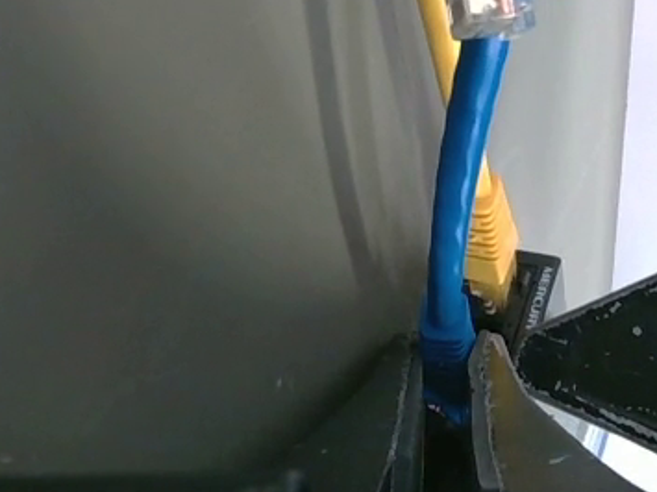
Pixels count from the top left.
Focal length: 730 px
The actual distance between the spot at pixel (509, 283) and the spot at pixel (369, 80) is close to 5.6 centimeters.
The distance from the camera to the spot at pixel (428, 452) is 13.9 centimeters.
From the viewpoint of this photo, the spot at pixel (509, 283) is 15.2 centimeters away.
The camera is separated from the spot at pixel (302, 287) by 11.5 centimeters.
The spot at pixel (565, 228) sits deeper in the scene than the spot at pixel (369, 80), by 16.7 centimeters.
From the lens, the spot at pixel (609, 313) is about 13.5 centimeters away.
